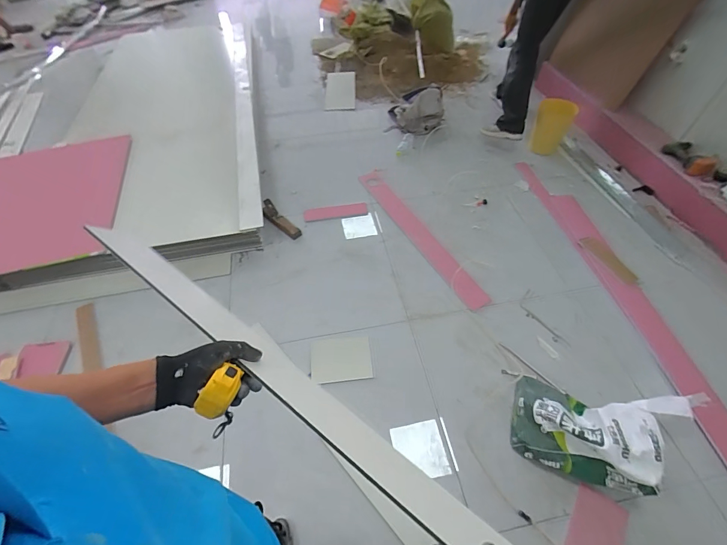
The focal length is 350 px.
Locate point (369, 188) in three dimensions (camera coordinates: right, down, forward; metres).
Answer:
(0.033, -0.465, 1.928)

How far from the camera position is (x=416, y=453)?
123.4cm

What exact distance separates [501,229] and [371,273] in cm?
64.1

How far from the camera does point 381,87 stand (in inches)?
81.28

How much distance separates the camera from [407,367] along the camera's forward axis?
4.498 feet

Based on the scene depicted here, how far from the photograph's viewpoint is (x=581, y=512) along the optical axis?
1.069 m

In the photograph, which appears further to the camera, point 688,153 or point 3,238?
point 3,238

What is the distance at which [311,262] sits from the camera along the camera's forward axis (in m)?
1.727

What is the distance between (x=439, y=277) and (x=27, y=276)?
1715mm

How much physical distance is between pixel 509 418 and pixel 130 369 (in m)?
1.157

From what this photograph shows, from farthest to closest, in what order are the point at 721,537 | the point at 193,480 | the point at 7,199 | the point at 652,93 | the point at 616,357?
1. the point at 7,199
2. the point at 652,93
3. the point at 616,357
4. the point at 721,537
5. the point at 193,480

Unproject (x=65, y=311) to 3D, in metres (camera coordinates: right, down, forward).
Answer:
(-1.244, 0.164, 1.459)

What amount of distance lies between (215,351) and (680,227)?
1.751 m

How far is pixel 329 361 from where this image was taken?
144.8 centimetres

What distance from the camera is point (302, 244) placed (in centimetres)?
177.2

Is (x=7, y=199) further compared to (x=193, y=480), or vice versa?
(x=7, y=199)

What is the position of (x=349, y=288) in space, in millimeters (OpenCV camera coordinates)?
(-68, 75, 1649)

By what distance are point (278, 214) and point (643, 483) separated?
170.0cm

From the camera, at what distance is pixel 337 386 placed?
4.554ft

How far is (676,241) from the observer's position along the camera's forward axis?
54.88 inches

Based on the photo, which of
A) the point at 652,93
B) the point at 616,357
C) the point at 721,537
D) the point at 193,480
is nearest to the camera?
the point at 193,480

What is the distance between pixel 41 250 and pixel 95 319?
776 millimetres

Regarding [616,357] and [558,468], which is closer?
[558,468]
